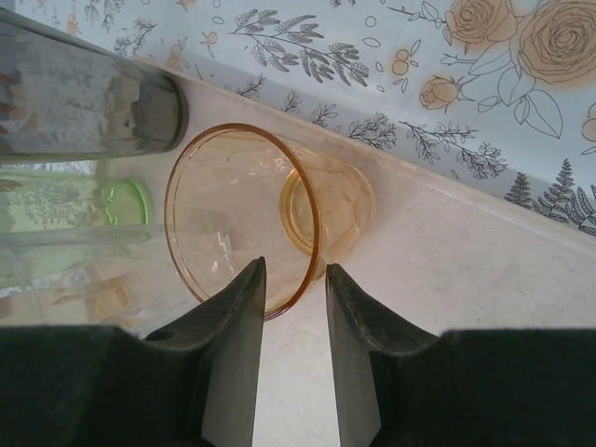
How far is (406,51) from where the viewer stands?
20.0 cm

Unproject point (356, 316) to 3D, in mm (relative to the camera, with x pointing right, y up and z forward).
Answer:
(14, -23, 88)

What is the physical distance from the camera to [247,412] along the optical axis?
9.9 cm

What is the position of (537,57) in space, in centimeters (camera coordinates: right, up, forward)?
(11.3, 7.8, 17.2)

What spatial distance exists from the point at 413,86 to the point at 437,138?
0.032m

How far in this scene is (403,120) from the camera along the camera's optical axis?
20.5 centimetres

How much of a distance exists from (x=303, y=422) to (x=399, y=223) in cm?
16.2

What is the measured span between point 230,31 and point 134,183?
0.480 feet

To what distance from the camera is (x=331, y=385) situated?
9.72 inches

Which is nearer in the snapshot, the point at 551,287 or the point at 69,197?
the point at 551,287

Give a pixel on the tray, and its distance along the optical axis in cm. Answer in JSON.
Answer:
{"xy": [447, 270], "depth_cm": 20.2}

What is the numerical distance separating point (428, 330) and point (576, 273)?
79 mm

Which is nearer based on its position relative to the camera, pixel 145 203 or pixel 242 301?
pixel 242 301

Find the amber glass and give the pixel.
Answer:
[237, 209]

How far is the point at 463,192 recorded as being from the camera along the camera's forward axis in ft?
0.632

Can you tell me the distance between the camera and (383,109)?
0.210m

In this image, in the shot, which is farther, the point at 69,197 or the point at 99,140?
the point at 69,197

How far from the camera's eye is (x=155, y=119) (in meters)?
0.251

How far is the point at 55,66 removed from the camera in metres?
0.185
